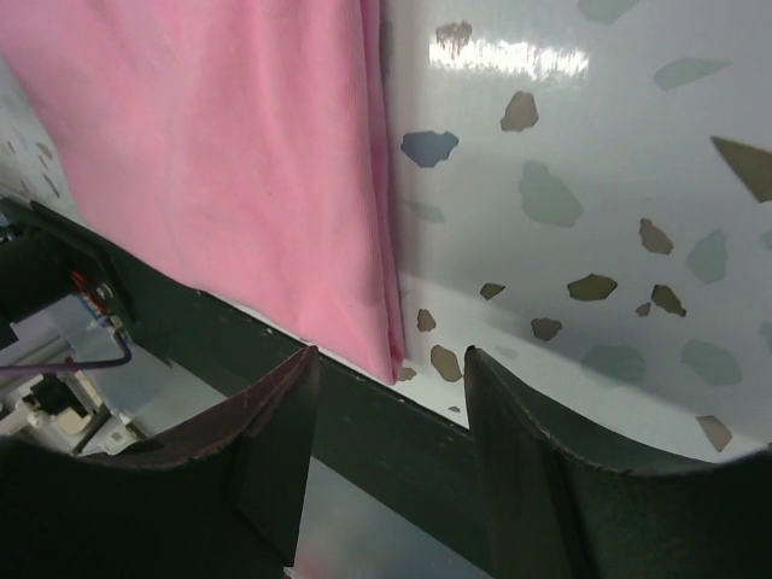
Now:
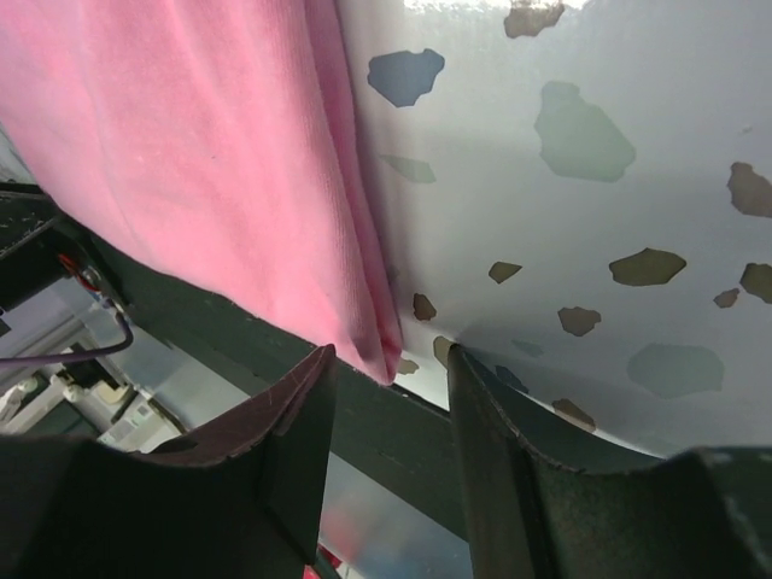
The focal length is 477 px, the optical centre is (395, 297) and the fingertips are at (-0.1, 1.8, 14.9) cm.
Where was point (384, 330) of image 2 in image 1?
[393, 339]
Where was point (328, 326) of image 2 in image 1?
[345, 335]
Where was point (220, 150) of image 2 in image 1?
[276, 188]
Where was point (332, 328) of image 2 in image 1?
[348, 337]
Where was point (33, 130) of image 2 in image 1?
[87, 160]
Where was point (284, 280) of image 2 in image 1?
[312, 295]
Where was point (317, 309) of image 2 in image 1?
[338, 319]
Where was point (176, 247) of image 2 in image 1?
[220, 266]
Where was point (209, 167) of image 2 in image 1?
[263, 200]
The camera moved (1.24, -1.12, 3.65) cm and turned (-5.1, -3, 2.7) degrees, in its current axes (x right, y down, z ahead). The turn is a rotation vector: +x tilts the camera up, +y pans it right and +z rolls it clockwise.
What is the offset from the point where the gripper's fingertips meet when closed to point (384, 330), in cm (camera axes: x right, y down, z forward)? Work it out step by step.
Match in image 1: (393, 339)
Lens distortion: small
With the camera's turn undone = (393, 339) rotated by (5.1, 3, -2.7) degrees = (419, 296)
Disparity in x = 419 - 384 = 35 px
Pixels from centre = 419 - 395 = 24 px
Depth = (focal length × move right - pixels from centre × move ahead) / disparity = (477 × 1.24 - 24 × 3.65) / 35 = (591.48 - 87.6) / 35 = 503.88 / 35 = 14.4 cm
Right of the camera = (x - centre x) × depth / focal length = (384 - 395) × 14.4 / 477 = -0.3 cm
Down from the camera = (y - centre y) × depth / focal length = (330 - 297) × 14.4 / 477 = 1.0 cm
Offset = (right, down, depth) - fingertips = (-0.3, 1.0, 14.4) - (-0.1, 1.8, 14.9) = (-0.2, -0.8, -0.5) cm
Between the fingers? yes
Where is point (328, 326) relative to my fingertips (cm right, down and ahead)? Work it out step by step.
Match in image 1: (345, 335)
Lens distortion: small
With the camera's turn undone = (345, 335) rotated by (5.1, 3, -2.7) degrees = (371, 294)
Disparity in x = 371 - 328 = 43 px
Pixels from centre = 371 - 395 = -24 px
Depth = (focal length × move right - pixels from centre × move ahead) / disparity = (477 × 1.24 - (-24) × 3.65) / 43 = (591.48 - (-87.6)) / 43 = 679.08 / 43 = 15.8 cm
Right of the camera = (x - centre x) × depth / focal length = (328 - 395) × 15.8 / 477 = -2.2 cm
Down from the camera = (y - centre y) × depth / focal length = (326 - 297) × 15.8 / 477 = 1.0 cm
Offset = (right, down, depth) - fingertips = (-2.2, 1.0, 15.8) - (-0.1, 1.8, 14.9) = (-2.1, -0.8, 0.9) cm
Between the fingers? maybe
